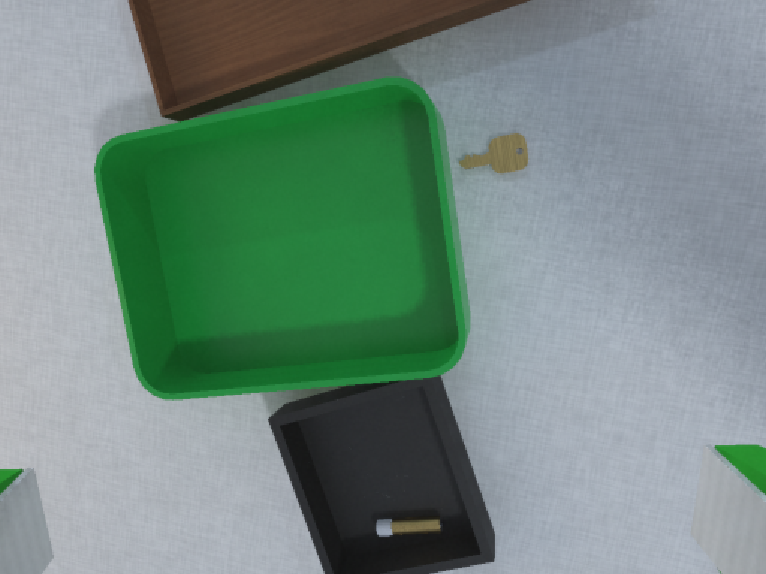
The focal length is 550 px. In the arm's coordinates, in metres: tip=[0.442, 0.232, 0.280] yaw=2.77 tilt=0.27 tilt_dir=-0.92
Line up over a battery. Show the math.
Battery: pixel (409, 525)
Spot straight below the gripper: (473, 274)
Offset right in the image ≈ -0.042 m
Offset up in the image ≈ -0.167 m
Image right, in the arm's axes = (cos(yaw), sin(yaw)) = (cos(2.77), sin(2.77)) = (-0.932, 0.363)
Image up, in the arm's axes = (-sin(yaw), cos(yaw)) = (-0.363, -0.932)
Move = offset right × image right + offset up × image up = -0.042 × (-0.932, 0.363) + (-0.167) × (-0.363, -0.932) = (0.100, 0.140) m
Target = tip + move = (0.442, 0.232) + (0.100, 0.140) = (0.542, 0.372) m
Length of the move = √(0.100² + 0.140²) = 0.172 m
Lined up before moving (within 0.02 m)? 0.172 ≥ 0.02, so no
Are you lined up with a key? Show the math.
Key: pixel (501, 154)
Spot straight below the gripper: (473, 274)
Offset right in the image ≈ 0.017 m
Offset up in the image ≈ 0.073 m
Image right, in the arm's axes = (cos(yaw), sin(yaw)) = (cos(2.77), sin(2.77)) = (-0.932, 0.363)
Image up, in the arm's axes = (-sin(yaw), cos(yaw)) = (-0.363, -0.932)
Move = offset right × image right + offset up × image up = 0.017 × (-0.932, 0.363) + 0.073 × (-0.363, -0.932) = (-0.042, -0.062) m
Target = tip + move = (0.442, 0.232) + (-0.042, -0.062) = (0.400, 0.170) m
Length of the move = √((-0.042)² + (-0.062)²) = 0.075 m
Lined up (within 0.02 m)? 0.075 ≥ 0.02, so no
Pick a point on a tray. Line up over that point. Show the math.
Tray: pixel (287, 244)
Spot straight below the gripper: (473, 274)
Offset right in the image ≈ -0.123 m
Offset up in the image ≈ 0.021 m
Image right, in the arm's axes = (cos(yaw), sin(yaw)) = (cos(2.77), sin(2.77)) = (-0.932, 0.363)
Image up, in the arm's axes = (-sin(yaw), cos(yaw)) = (-0.363, -0.932)
Move = offset right × image right + offset up × image up = -0.123 × (-0.932, 0.363) + 0.021 × (-0.363, -0.932) = (0.107, -0.064) m
Target = tip + move = (0.442, 0.232) + (0.107, -0.064) = (0.549, 0.168) m
Length of the move = √(0.107² + (-0.064)²) = 0.125 m
Lined up before moving (within 0.02 m)? 0.125 ≥ 0.02, so no
